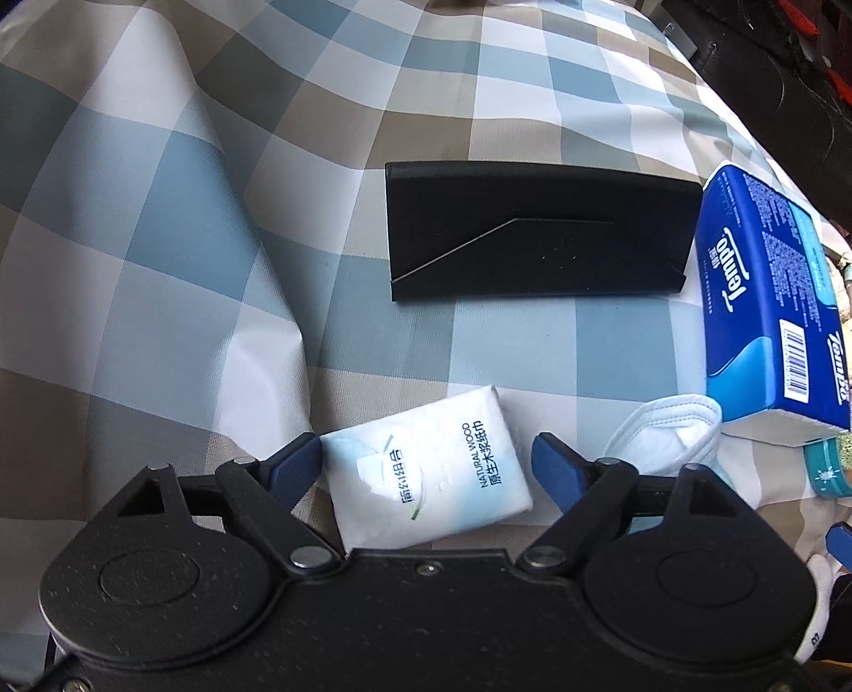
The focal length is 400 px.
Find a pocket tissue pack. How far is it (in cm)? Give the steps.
Position in the image: (430, 471)
Endpoints: (332, 501), (513, 447)
Span in pixels = √((513 − 332)² + (501 − 447)²) = 189 px
Physical span ≈ 7.1 cm
Distance = focal length × physical span ÷ span in pixels = 400 × 7.1 ÷ 189 = 15.0 cm
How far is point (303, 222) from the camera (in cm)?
19.9
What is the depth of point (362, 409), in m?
0.177
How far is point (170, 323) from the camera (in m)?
0.149
